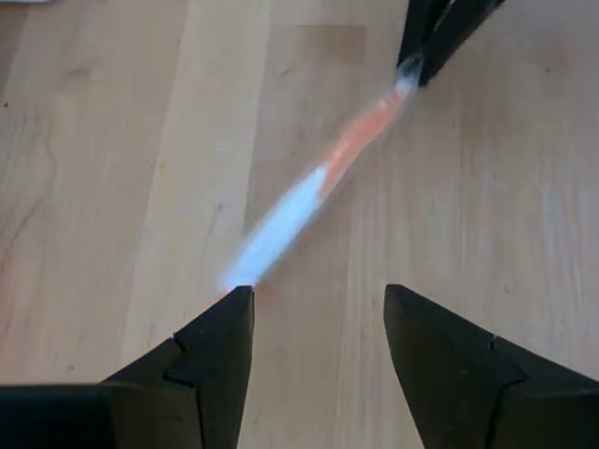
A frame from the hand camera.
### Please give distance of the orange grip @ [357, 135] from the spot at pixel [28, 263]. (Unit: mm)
164 mm

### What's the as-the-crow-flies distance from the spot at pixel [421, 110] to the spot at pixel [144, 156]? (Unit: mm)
131 mm

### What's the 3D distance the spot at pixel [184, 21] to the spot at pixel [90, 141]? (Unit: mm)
79 mm

